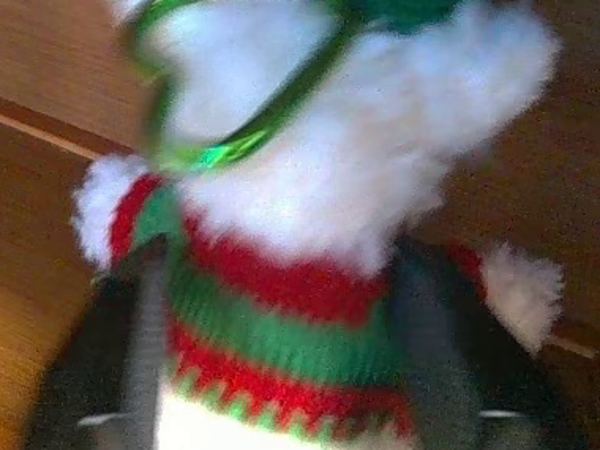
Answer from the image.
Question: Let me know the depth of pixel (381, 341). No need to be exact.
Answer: 106 millimetres

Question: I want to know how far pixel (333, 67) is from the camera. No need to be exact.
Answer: 99 millimetres

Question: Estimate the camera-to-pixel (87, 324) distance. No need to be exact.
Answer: 82 millimetres

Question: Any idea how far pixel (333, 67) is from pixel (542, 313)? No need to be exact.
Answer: 60 millimetres

